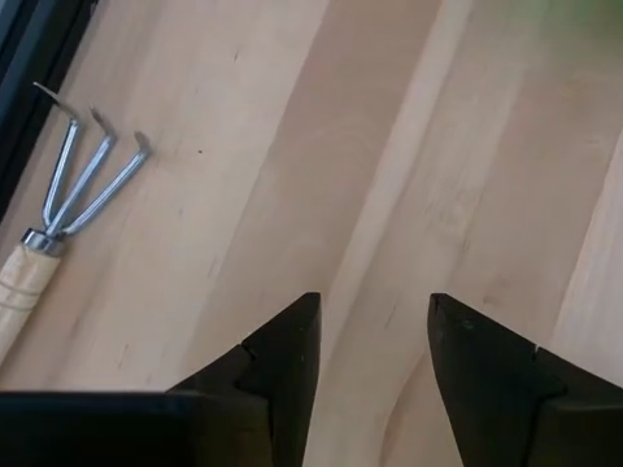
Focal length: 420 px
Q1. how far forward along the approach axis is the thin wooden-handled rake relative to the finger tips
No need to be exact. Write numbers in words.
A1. fifty-four millimetres

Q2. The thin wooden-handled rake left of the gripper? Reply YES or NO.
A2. YES

